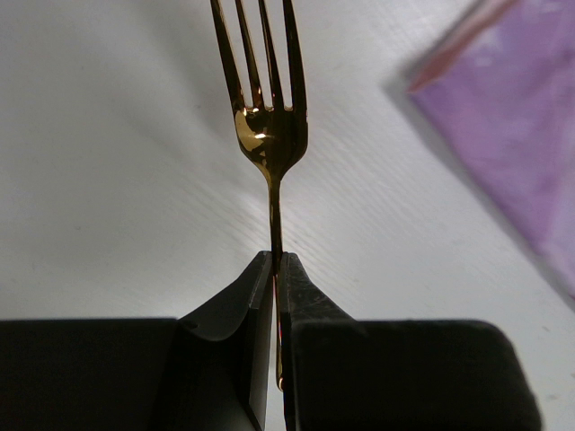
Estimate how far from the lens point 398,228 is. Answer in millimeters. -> 182
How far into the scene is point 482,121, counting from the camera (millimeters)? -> 142
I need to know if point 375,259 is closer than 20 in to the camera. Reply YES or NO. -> YES
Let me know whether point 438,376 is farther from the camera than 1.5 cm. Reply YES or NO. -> YES
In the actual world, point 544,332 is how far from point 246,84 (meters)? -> 0.249
